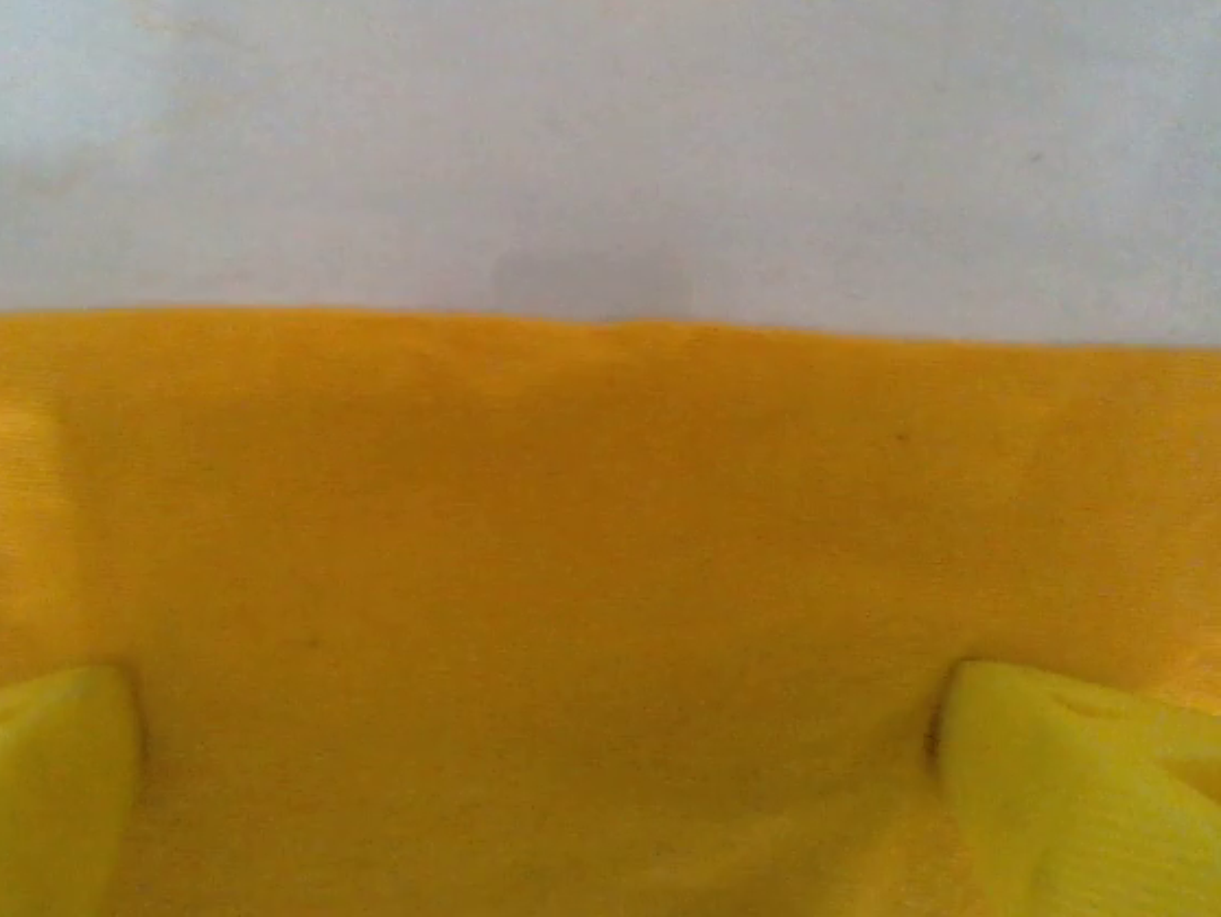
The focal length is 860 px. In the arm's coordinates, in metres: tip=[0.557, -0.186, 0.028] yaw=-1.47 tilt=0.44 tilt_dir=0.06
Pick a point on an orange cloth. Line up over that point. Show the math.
Orange cloth: pixel (499, 616)
Where the gripper would land: (536, 710)
Offset right in the picture ≈ -0.004 m
Offset up in the picture ≈ 0.010 m
Picture right, in the arm's axes = (cos(yaw), sin(yaw)) = (cos(-1.47), sin(-1.47)) = (0.101, -0.995)
Picture up, in the arm's axes = (-sin(yaw), cos(yaw)) = (0.995, 0.101)
Move = offset right × picture right + offset up × picture up = -0.004 × (0.101, -0.995) + 0.010 × (0.995, 0.101) = (0.010, 0.005) m
Target = tip + move = (0.557, -0.186) + (0.010, 0.005) = (0.567, -0.181) m
Distance to move = √(0.010² + 0.005²) = 0.011 m
Lined up before moving (within 0.02 m)? 0.011 < 0.02, so yes
